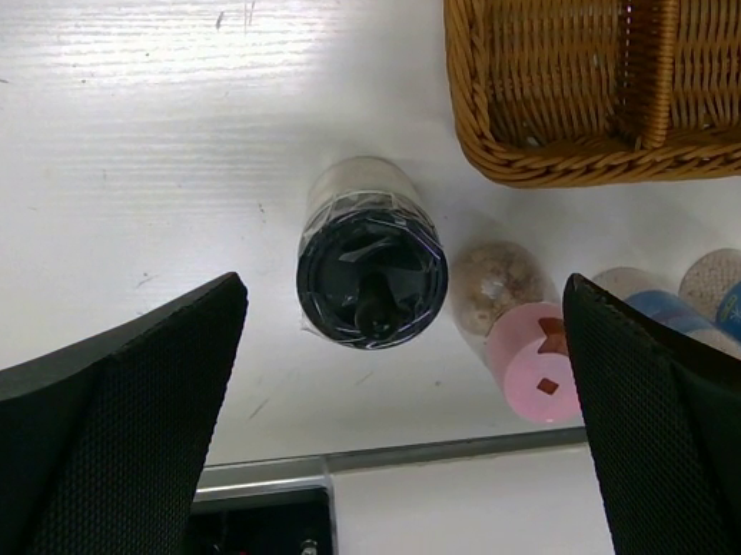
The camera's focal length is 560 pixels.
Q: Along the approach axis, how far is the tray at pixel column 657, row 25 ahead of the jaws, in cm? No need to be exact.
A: Roughly 16 cm.
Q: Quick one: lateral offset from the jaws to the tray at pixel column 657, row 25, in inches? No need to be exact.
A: Maybe 5 in to the right.
